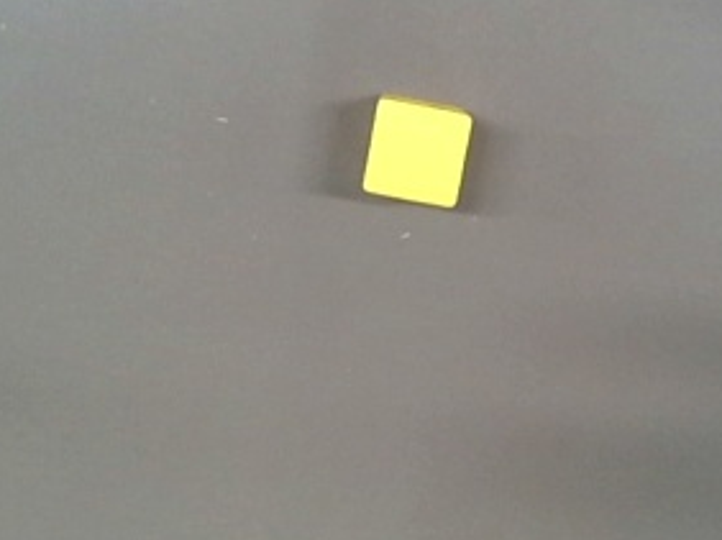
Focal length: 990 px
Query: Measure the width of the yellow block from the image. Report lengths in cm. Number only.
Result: 4.9
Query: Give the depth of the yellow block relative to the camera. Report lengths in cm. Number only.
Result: 51.6
